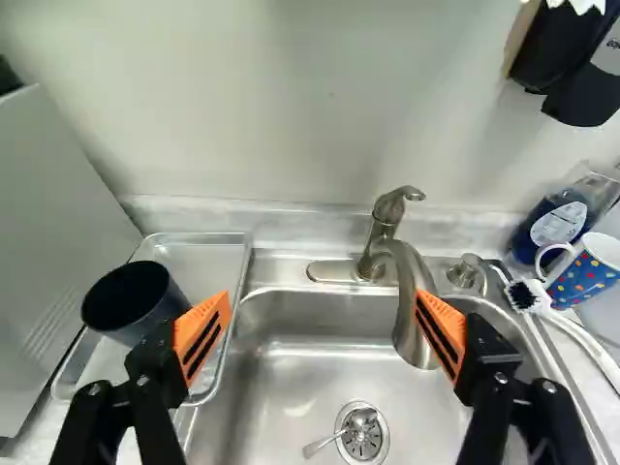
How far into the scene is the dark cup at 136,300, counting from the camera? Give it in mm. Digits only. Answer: 302
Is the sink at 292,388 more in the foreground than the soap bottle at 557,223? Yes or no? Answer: no
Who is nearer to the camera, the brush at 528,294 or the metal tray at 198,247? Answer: brush
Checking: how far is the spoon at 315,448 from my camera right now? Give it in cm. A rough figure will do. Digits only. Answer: 46
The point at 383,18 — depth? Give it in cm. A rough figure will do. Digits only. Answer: 28
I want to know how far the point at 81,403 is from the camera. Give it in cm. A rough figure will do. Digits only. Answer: 9
